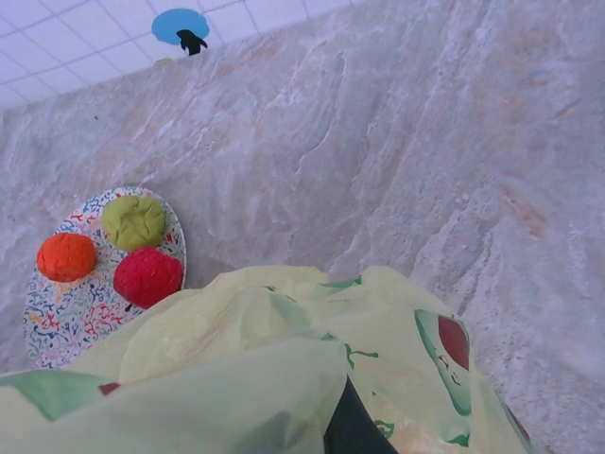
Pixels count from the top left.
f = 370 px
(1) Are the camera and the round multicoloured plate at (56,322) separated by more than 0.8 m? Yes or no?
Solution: No.
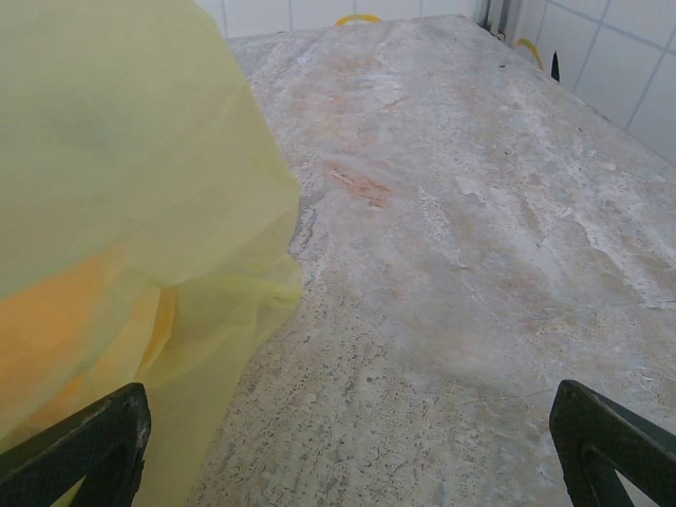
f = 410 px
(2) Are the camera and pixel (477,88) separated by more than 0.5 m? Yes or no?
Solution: No.
